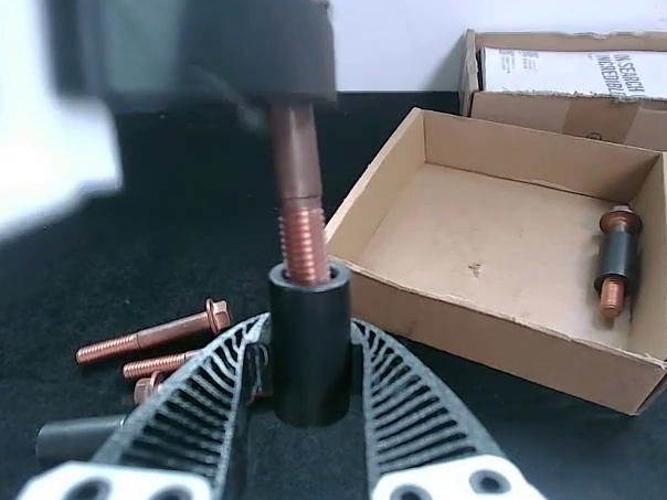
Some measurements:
If you measured from the camera, would the loose black sleeve at pixel (80, 438) or the spot at pixel (441, 451) be closer?
=> spot at pixel (441, 451)
In terms of distance to the camera, which is greater: the short black cylindrical sleeve at pixel (309, 346) or the spot at pixel (600, 66)?
=> spot at pixel (600, 66)
Could you estimate how far the spot at pixel (181, 130) is from the camera? Report lengths in centimeters. Just the number.
=> 41.7
quick q: the spot at pixel (222, 148) under 62 centimeters from the cam?
=> Yes.
How far does the spot at pixel (166, 427) lie from the point of view of this shot? Report lengths in centimeters. Just the number.
=> 8.9
What is the depth value of the spot at pixel (321, 53)? Report lengths in centimeters. Just the number.
=> 9.2
Report the depth value at the spot at pixel (390, 431). Report lengths in centimeters. Just the number.
=> 9.2
The loose black sleeve at pixel (80, 438) to the short black cylindrical sleeve at pixel (309, 346), how far? Report lengths in centimeters. Just the number.
=> 15.2
